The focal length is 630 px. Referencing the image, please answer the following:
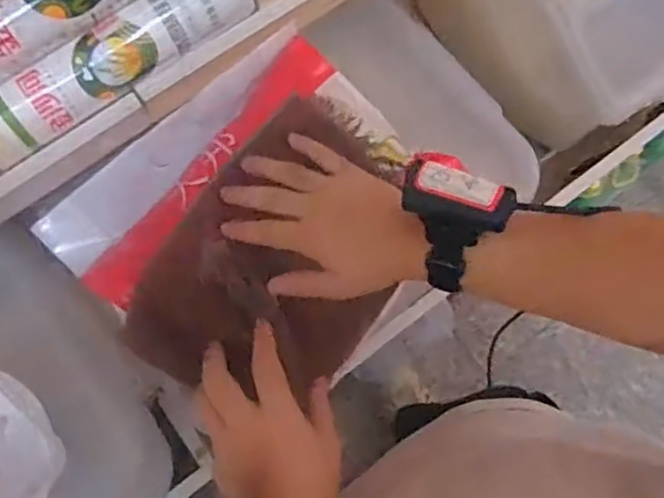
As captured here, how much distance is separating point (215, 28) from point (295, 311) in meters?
0.236

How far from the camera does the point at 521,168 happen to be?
635mm

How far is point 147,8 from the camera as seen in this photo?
1.545ft

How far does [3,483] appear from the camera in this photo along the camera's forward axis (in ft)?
1.729

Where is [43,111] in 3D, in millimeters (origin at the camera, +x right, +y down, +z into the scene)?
(-218, -104, 462)

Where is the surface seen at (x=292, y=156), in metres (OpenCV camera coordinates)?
(-0.034, -0.079, 0.525)

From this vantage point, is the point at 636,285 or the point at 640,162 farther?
the point at 640,162

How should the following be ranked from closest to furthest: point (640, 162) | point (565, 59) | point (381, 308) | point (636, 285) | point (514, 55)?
point (636, 285), point (381, 308), point (565, 59), point (514, 55), point (640, 162)

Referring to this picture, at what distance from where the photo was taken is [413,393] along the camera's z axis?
1.318 meters

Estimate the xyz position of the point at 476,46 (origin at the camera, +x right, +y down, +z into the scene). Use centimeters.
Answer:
(19.6, -27.9, 85.6)

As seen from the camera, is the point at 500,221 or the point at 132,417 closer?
the point at 500,221

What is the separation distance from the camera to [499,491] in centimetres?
37.1

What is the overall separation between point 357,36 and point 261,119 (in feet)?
0.617

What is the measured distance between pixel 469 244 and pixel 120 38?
0.984 ft

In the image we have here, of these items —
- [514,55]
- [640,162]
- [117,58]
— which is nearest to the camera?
[117,58]

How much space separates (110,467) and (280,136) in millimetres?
322

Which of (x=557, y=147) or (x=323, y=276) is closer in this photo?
(x=323, y=276)

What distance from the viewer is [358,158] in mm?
528

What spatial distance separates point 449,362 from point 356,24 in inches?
36.36

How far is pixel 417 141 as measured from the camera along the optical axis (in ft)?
2.172

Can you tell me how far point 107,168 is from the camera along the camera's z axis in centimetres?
54.4

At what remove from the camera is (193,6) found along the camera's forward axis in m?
0.472

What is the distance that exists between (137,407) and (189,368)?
0.099 meters
